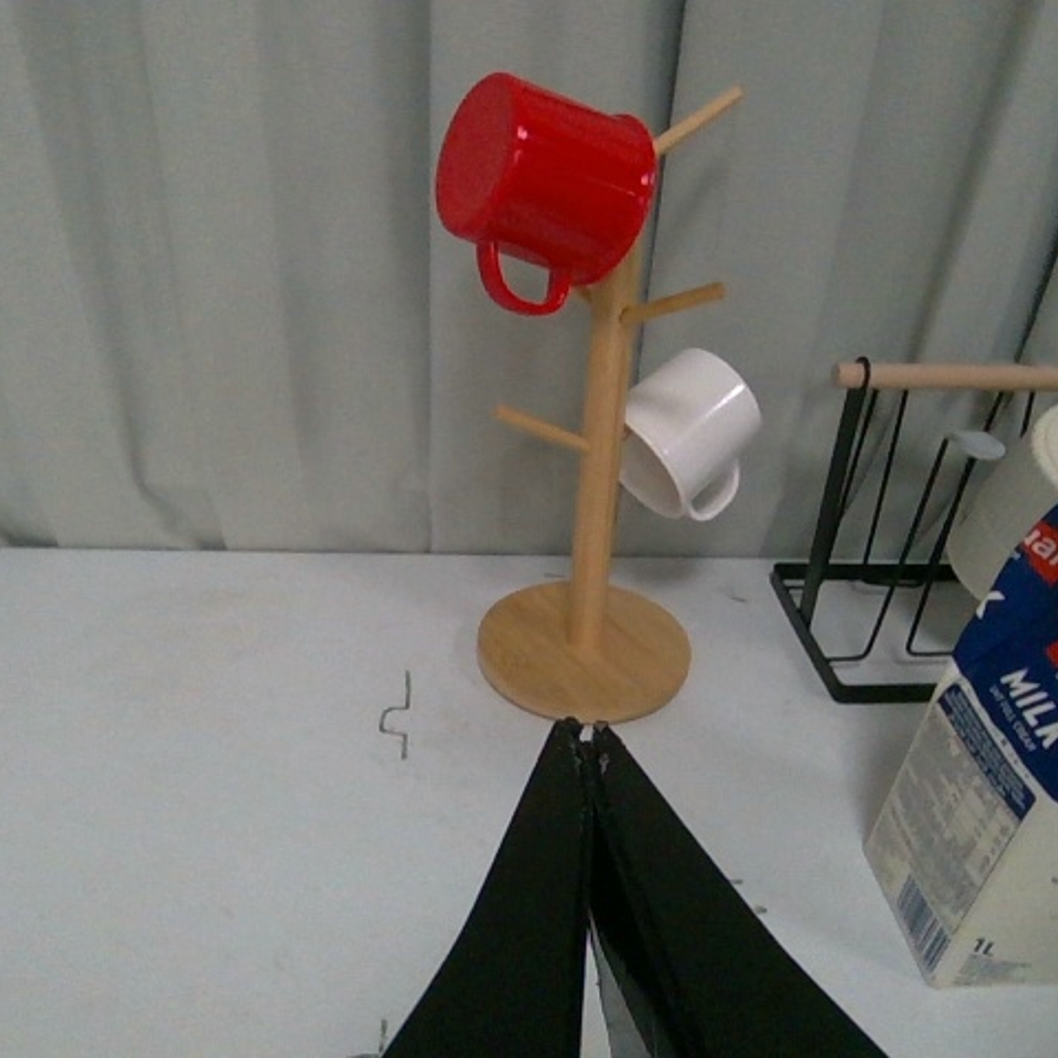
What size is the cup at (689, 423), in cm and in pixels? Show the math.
Real size ≈ 8.9 cm
Edges: (659, 512), (713, 355)
Apparent size = √((713 - 659)² + (512 - 355)²) = 166 px
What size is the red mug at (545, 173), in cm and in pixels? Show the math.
Real size ≈ 8.3 cm
Edges: (500, 306), (571, 100)
Apparent size = √((571 - 500)² + (306 - 100)²) = 218 px
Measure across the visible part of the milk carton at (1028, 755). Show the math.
Real size ≈ 17.6 cm
Edges: (1028, 534), (1028, 981)
Apparent size = 981 - 534 = 447 px
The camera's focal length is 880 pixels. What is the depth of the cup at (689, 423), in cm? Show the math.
Depth = focal length · real size / apparent size = 880 · 8.9 / 166 = 47.2 cm
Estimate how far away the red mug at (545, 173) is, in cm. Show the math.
Depth = focal length · real size / apparent size = 880 · 8.3 / 218 = 33.5 cm
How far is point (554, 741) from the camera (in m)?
0.09
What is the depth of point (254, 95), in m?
0.43
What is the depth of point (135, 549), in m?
0.62
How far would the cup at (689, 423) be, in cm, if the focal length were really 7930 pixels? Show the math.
Depth = focal length · real size / apparent size = 7930 · 8.9 / 166 = 425.2 cm
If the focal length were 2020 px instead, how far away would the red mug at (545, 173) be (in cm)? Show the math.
Depth = focal length · real size / apparent size = 2020 · 8.3 / 218 = 76.9 cm
